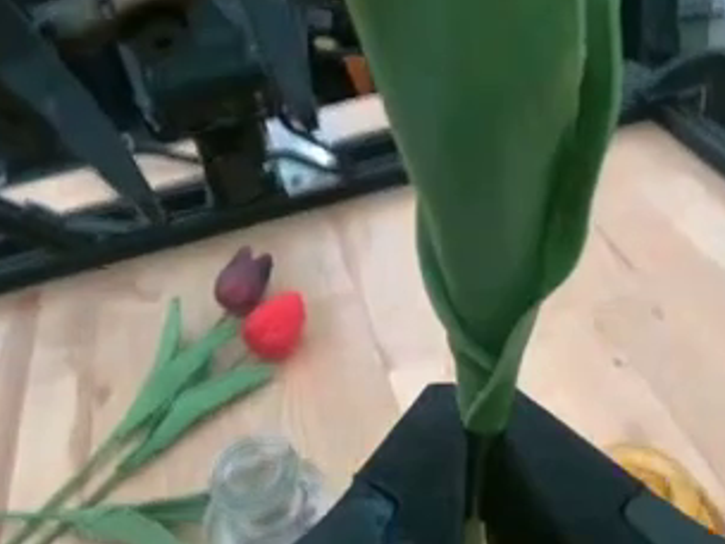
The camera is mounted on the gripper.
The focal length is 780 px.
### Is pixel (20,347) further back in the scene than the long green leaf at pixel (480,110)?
Yep.

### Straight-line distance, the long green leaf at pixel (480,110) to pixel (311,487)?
Estimated: 24.5 cm.

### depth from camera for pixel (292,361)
50.2 cm from the camera.

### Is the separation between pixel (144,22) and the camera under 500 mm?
Yep.

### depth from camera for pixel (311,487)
The depth is 29.7 cm.

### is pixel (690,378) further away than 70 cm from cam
Nope.

